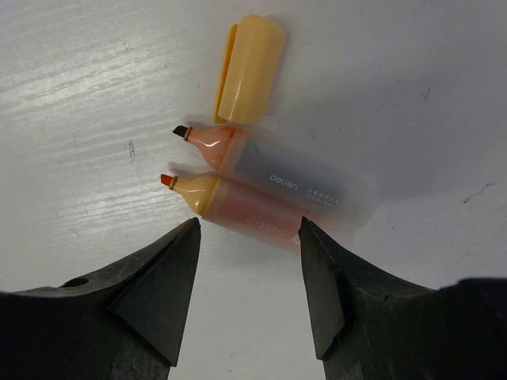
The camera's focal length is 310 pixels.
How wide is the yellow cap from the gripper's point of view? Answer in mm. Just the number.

21

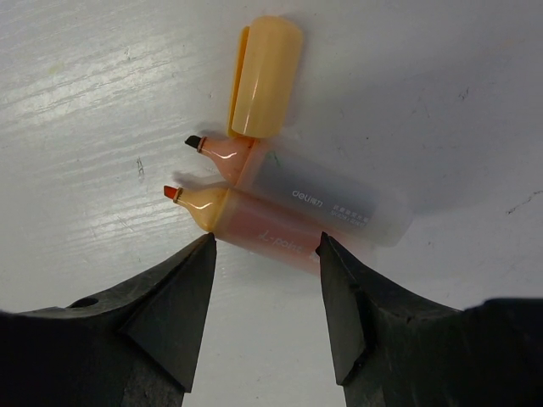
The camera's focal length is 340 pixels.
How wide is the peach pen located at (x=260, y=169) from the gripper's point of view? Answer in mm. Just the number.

22

